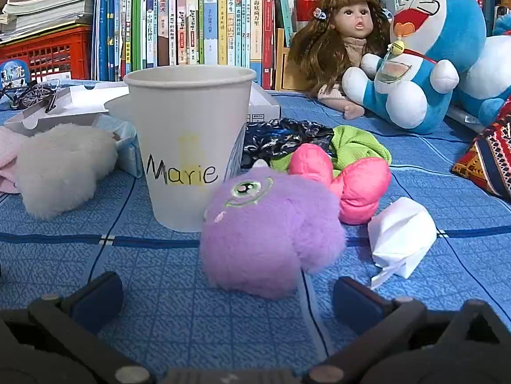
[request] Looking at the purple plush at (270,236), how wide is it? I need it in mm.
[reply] 71
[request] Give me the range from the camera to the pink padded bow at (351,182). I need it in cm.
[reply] 18.6
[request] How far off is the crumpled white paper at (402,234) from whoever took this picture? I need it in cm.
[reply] 14.8
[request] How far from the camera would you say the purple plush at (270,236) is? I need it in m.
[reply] 0.146
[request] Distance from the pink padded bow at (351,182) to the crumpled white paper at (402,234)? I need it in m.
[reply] 0.048
